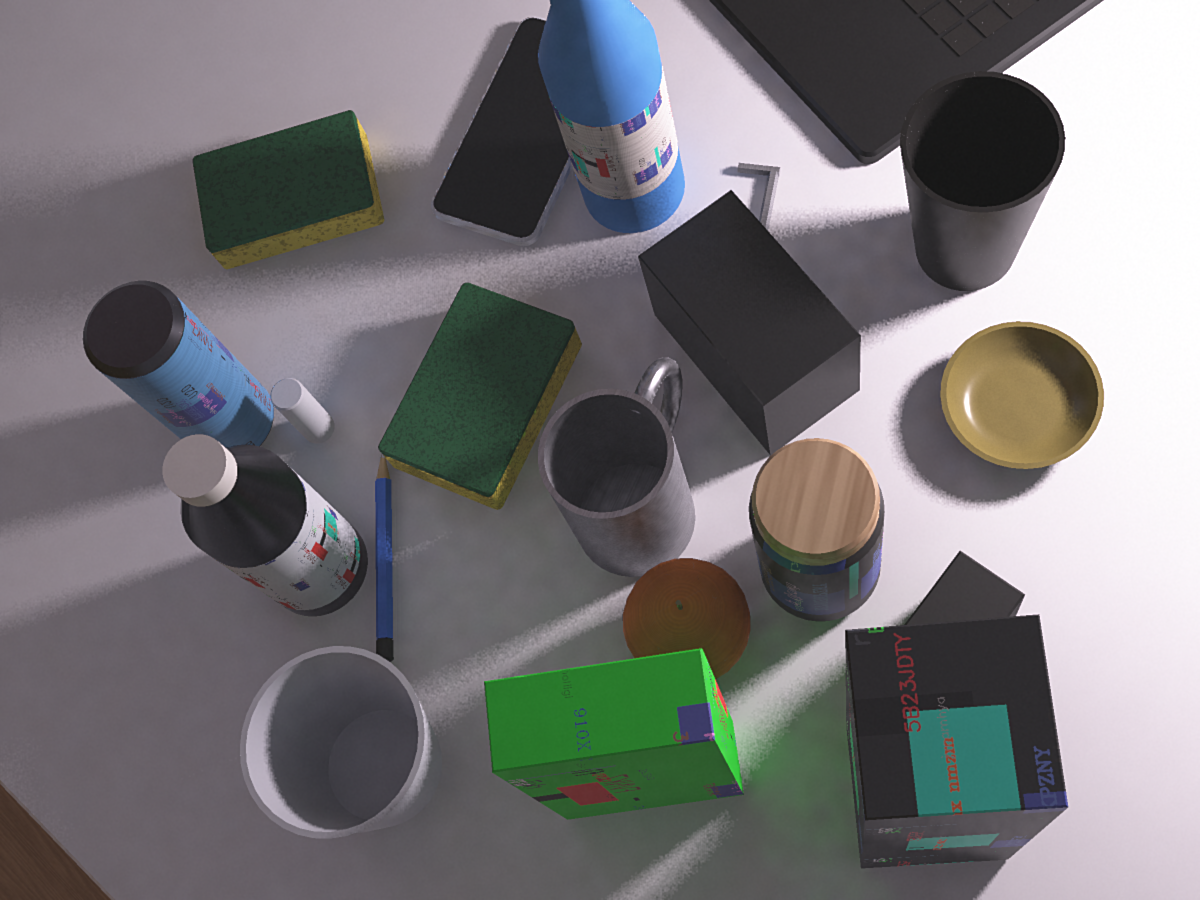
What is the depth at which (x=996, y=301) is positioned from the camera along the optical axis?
2.709 ft

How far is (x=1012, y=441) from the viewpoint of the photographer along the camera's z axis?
0.794 m

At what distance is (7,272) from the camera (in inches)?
36.67

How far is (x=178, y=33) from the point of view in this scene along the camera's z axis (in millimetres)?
973

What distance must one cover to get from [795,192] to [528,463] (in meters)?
0.218

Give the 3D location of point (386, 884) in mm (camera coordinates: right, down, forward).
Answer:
(-108, 221, 770)

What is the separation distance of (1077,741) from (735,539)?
198 mm

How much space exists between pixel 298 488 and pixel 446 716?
15.2cm

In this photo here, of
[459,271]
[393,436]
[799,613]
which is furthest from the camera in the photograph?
[459,271]

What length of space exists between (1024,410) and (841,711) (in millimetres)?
187

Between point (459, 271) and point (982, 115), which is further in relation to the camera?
point (459, 271)

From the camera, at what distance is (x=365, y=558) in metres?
0.827

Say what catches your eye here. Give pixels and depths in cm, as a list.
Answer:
- cup (339, 745): 79.4 cm
- cylinder (302, 410): 81.7 cm

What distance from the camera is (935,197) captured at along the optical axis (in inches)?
28.71

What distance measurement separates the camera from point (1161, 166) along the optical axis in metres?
0.837

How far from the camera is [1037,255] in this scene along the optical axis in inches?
32.71

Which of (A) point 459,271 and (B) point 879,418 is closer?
(B) point 879,418

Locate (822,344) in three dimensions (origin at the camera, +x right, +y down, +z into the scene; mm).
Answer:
(110, -52, 752)
